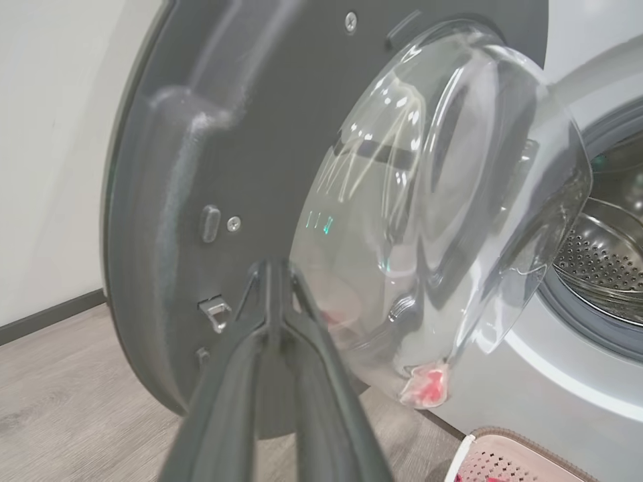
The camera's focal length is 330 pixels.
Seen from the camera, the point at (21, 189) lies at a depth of 59.6 cm.
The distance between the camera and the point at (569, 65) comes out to 38.8 cm.
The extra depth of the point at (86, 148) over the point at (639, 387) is 15.1 cm.
